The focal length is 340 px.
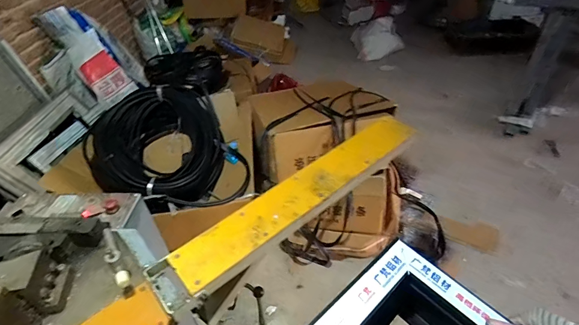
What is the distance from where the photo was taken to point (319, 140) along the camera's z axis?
1471 mm

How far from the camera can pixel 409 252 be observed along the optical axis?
0.539 m

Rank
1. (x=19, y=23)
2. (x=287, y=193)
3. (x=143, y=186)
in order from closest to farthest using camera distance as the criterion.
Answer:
(x=287, y=193) → (x=143, y=186) → (x=19, y=23)

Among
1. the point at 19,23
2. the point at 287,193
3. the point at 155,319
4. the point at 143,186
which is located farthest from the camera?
the point at 19,23

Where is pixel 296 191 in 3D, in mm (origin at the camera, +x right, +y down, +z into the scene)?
(18, 74, 878)

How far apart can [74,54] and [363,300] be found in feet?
7.630

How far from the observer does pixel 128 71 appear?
7.762 ft

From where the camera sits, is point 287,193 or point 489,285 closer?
point 287,193

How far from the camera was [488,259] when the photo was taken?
5.644 feet

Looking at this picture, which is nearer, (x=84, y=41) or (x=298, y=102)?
(x=298, y=102)

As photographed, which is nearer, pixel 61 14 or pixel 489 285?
pixel 489 285

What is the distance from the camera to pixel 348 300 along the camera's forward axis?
463mm

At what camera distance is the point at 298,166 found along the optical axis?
4.989ft

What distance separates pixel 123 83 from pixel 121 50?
0.389 metres

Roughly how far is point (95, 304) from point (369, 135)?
2.572 ft

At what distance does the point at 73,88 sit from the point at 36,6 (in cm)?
50.3

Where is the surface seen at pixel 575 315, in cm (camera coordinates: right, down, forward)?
(130.4, 69.8, 156.8)

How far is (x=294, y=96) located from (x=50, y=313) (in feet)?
4.533

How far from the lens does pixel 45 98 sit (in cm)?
195.7

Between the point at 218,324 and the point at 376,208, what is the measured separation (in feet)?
2.991

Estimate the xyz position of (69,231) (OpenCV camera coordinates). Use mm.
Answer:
(-490, 154, 764)

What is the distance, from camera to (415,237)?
6.355 ft

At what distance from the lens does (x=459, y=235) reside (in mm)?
1964
